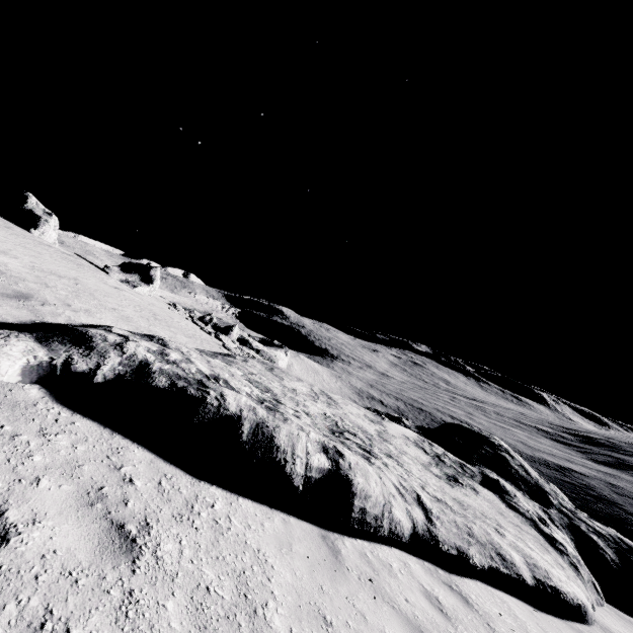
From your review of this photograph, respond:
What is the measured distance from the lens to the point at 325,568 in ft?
14.5

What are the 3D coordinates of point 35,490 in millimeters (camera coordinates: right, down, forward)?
(-2674, 1668, 3072)

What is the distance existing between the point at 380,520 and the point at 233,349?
1653cm

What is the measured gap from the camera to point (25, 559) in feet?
8.17

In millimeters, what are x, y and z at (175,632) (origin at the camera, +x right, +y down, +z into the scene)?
(-1138, 2559, 2608)

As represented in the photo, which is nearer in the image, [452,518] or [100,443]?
[100,443]

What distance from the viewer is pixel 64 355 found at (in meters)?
4.94

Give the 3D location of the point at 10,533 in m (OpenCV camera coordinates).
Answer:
(-2.47, 1.76, 2.60)

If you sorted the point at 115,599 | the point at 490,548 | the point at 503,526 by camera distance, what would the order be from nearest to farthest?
the point at 115,599
the point at 490,548
the point at 503,526

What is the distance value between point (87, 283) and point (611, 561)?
2290cm

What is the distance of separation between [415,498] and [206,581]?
5713mm

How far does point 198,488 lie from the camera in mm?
4469

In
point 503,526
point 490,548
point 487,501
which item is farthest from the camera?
point 487,501

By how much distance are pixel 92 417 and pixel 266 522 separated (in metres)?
2.91

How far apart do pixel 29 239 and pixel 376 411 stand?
19.7 meters

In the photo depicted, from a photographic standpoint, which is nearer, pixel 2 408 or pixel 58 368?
pixel 2 408

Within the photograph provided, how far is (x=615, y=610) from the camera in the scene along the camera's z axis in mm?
10342

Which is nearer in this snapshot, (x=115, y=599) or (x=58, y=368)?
(x=115, y=599)

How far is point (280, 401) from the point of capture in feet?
32.3

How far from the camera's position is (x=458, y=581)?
6.30m

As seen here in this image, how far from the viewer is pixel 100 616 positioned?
2.42m

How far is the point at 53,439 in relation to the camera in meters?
3.81

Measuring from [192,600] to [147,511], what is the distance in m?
1.07
